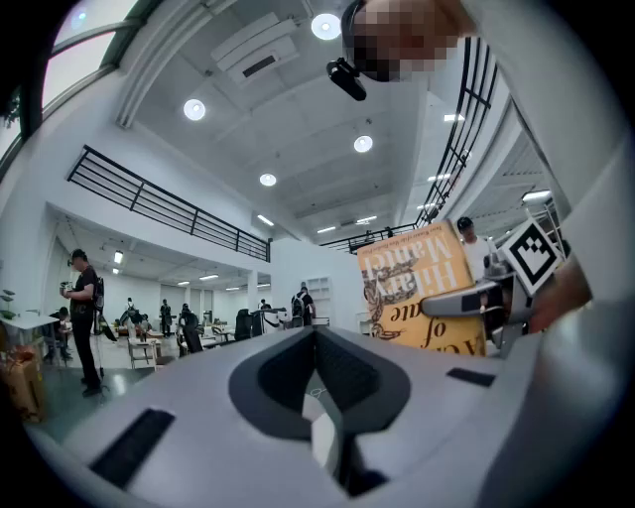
Query: nearer the camera? the spot at (310, 195) or the spot at (199, 152)
Tell me briefly.
Result: Looks like the spot at (199, 152).
Query: nearer the camera? the spot at (242, 294) or the spot at (292, 161)
Tell me briefly.
Result: Looks like the spot at (292, 161).
Query: how far is it the spot at (230, 132) to the spot at (310, 195)
Round it. Tell me briefly.
Result: ~4.0 metres
Query: Please tell me the depth of the spot at (230, 132) as seen from the camera. Round it. Tell me briefly.
Result: About 3.2 metres from the camera.
Query: Tell me the distance between the camera and the spot at (213, 209). Round it. Answer in a sentence.
Result: The depth is 3.7 metres.
